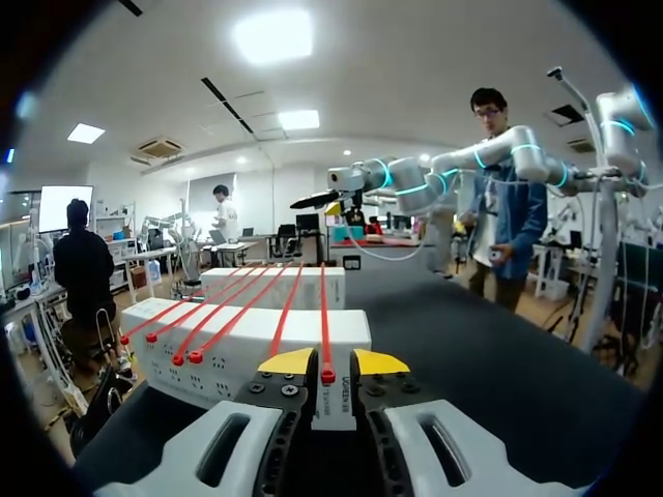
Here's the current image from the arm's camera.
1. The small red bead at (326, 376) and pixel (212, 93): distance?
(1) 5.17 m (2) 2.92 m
2
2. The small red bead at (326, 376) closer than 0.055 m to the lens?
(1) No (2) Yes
1
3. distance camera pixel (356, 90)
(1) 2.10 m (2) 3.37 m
1
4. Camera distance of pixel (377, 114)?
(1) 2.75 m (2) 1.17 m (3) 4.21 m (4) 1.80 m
1
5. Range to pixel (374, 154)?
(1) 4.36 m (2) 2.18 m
1
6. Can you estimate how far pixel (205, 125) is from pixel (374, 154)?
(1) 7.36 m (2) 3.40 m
2
